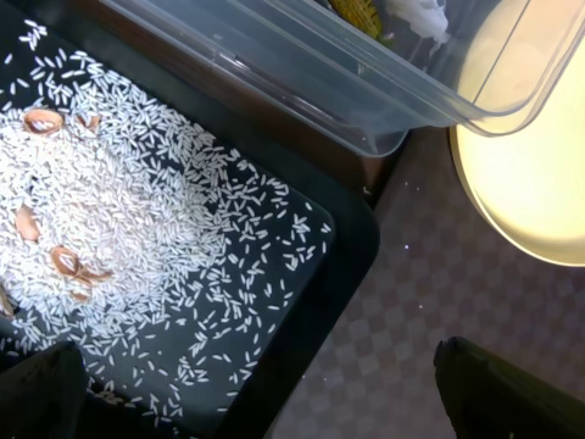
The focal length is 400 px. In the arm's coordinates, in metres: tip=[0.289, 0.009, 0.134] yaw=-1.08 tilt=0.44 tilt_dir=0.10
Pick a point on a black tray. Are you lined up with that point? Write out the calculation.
Black tray: pixel (321, 303)
Where the gripper would land: (213, 264)
Gap right in the picture ≈ 0.063 m
Gap up in the picture ≈ -0.022 m
Picture right, in the arm's axes = (cos(yaw), sin(yaw)) = (cos(-1.08), sin(-1.08)) = (0.471, -0.882)
Picture up, in the arm's axes = (-sin(yaw), cos(yaw)) = (0.882, 0.471)
Move = gap right × picture right + gap up × picture up = 0.063 × (0.471, -0.882) + (-0.022) × (0.882, 0.471) = (0.010, -0.066) m
Target = tip + move = (0.289, 0.009) + (0.010, -0.066) = (0.299, -0.057) m
Length of the move = √(0.010² + (-0.066)²) = 0.067 m
Lined up (within 0.02 m)? 0.067 ≥ 0.02, so no
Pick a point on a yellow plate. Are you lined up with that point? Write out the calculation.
Yellow plate: pixel (553, 176)
Where the gripper would land: (213, 264)
Gap right in the picture ≈ 0.227 m
Gap up in the picture ≈ 0.057 m
Picture right, in the arm's axes = (cos(yaw), sin(yaw)) = (cos(-1.08), sin(-1.08)) = (0.471, -0.882)
Picture up, in the arm's axes = (-sin(yaw), cos(yaw)) = (0.882, 0.471)
Move = gap right × picture right + gap up × picture up = 0.227 × (0.471, -0.882) + 0.057 × (0.882, 0.471) = (0.157, -0.173) m
Target = tip + move = (0.289, 0.009) + (0.157, -0.173) = (0.446, -0.164) m
Length of the move = √(0.157² + (-0.173)²) = 0.234 m
Lined up (within 0.02 m)? 0.234 ≥ 0.02, so no
